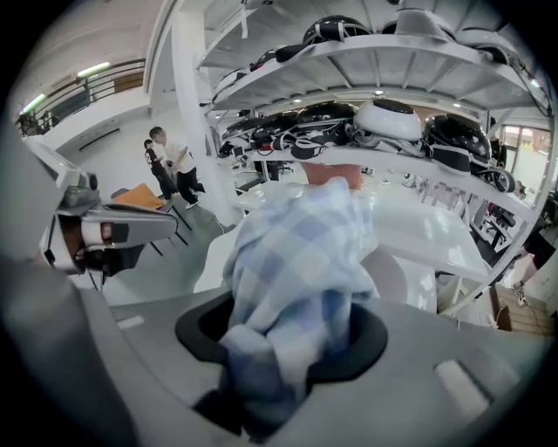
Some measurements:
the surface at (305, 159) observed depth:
47.5 centimeters
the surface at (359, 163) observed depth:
41.4 centimeters
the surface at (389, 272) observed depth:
36.5 centimeters
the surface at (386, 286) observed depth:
35.0 centimeters
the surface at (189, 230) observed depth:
151.3 centimeters
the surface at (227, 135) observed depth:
81.6 centimeters
